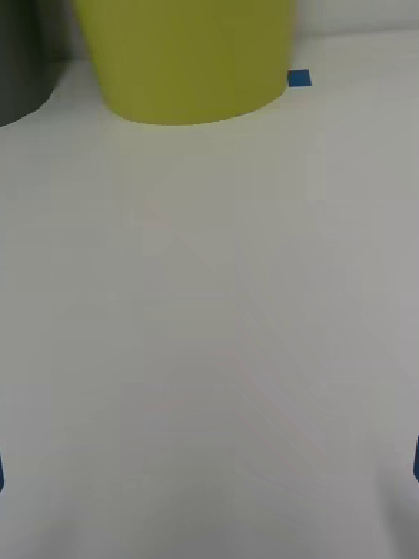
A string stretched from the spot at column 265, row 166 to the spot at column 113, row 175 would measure 10.1 cm.
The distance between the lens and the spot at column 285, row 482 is 19.1 cm.
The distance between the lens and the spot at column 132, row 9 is 37.9 cm.
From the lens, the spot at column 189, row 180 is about 36.2 cm away.
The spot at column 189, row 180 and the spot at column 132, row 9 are 12.6 cm apart.
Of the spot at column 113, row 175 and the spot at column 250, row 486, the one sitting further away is the spot at column 113, row 175.
